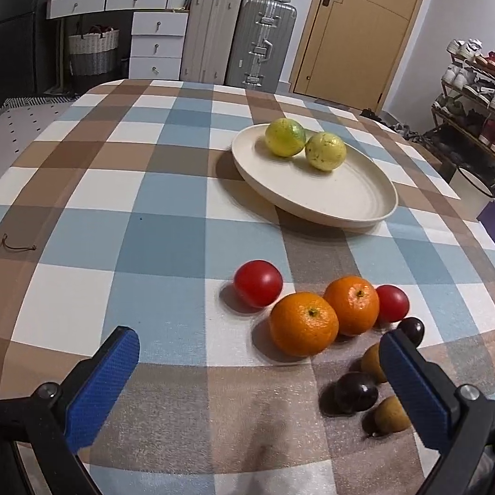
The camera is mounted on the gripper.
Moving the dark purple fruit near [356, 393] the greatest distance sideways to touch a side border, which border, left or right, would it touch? Left.
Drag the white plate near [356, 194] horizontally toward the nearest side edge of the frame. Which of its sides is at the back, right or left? Left.
